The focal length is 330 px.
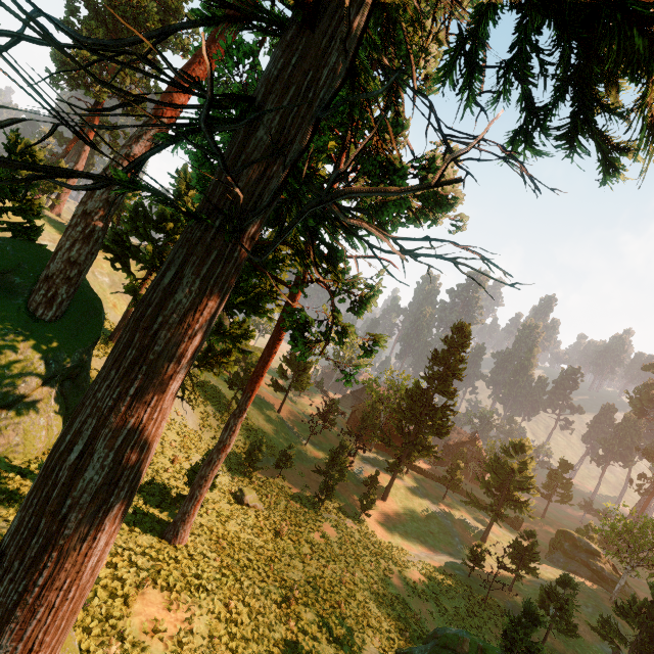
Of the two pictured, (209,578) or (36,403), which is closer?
(209,578)

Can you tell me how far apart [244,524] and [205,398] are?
1605 centimetres

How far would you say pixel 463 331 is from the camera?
39.8m

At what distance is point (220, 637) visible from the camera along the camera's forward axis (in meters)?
11.0

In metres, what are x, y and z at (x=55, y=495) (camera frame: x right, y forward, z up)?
(-4.54, 5.47, -2.81)

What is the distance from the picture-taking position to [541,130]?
943 cm

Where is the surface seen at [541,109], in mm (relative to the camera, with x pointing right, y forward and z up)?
(5902, 9016, 5987)

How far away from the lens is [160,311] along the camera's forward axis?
586 centimetres

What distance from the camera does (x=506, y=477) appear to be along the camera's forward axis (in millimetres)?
42188

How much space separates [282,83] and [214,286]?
4.00 m

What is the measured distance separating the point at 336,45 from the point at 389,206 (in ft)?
20.5

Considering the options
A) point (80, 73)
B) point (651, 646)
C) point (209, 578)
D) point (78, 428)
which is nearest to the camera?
point (78, 428)

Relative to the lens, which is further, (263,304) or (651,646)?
(651,646)

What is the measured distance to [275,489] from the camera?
1114 inches

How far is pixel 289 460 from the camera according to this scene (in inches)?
1244

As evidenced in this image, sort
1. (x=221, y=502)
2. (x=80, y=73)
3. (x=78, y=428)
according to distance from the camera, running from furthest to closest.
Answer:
(x=80, y=73) → (x=221, y=502) → (x=78, y=428)

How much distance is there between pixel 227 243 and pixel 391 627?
23.4 metres

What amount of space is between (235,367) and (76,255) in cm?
1065

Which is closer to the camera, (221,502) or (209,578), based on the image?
(209,578)

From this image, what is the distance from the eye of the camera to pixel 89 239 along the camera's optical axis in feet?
53.2

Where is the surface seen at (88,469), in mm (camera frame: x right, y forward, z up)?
(-4047, 5547, -2418)

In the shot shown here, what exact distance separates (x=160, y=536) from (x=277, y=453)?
22279 millimetres

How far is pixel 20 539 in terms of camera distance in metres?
5.45
